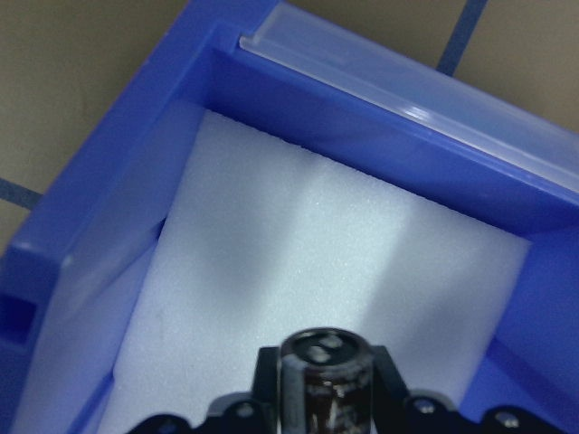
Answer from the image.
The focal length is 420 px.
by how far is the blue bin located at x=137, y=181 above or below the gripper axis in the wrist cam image Nudge it 7.3 centimeters up.
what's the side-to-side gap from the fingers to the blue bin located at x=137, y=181 Around 6.5 centimeters to the left.
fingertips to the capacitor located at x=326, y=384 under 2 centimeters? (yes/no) No.
